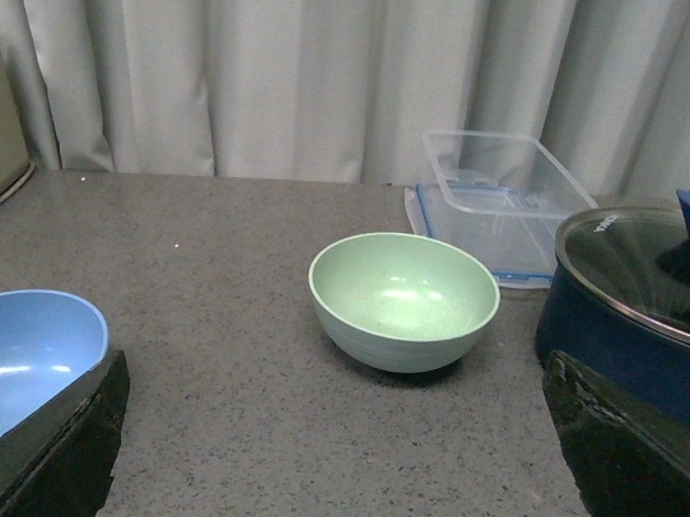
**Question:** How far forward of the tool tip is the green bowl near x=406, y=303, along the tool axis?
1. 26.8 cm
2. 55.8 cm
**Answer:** 1

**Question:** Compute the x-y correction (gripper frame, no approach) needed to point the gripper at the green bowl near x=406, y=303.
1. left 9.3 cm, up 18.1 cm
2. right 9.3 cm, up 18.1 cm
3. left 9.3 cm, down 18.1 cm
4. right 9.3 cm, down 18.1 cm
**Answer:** 4

